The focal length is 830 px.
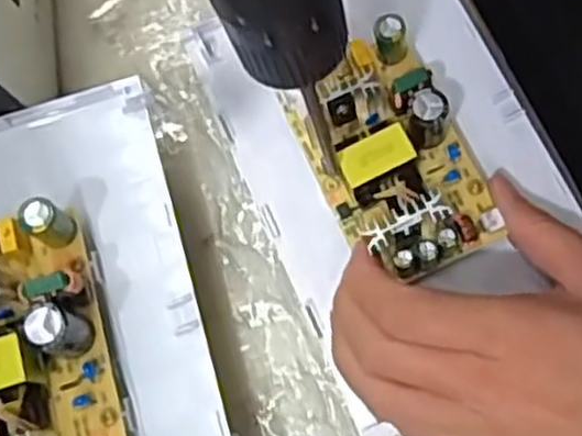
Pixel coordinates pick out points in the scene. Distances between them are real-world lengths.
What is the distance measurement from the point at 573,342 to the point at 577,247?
4.6cm

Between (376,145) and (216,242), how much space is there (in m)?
0.083

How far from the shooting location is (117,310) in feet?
1.015

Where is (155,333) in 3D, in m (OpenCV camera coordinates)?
(-0.049, 0.042, 0.306)

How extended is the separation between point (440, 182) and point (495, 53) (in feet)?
0.233

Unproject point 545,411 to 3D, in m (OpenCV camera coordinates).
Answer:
(0.086, 0.065, 0.274)

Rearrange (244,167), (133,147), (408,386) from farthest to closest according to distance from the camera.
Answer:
(244,167) → (133,147) → (408,386)

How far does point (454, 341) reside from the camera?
277mm

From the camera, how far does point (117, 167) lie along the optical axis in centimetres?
32.4

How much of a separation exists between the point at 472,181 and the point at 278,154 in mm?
82

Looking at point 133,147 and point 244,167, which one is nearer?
point 133,147

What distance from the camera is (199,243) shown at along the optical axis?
356mm

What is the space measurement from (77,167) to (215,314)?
0.081m

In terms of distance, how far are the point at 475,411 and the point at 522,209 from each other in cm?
8.3

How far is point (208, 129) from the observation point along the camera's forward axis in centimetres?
36.9

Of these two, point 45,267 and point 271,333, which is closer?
point 45,267

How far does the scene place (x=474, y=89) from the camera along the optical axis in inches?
13.85

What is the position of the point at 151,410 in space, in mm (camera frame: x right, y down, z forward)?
(-49, 68, 298)

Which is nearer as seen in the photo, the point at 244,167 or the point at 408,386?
the point at 408,386

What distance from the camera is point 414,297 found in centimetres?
28.1

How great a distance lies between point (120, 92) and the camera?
330mm

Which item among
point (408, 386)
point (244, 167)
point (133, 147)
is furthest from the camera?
point (244, 167)

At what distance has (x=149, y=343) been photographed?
0.305 meters
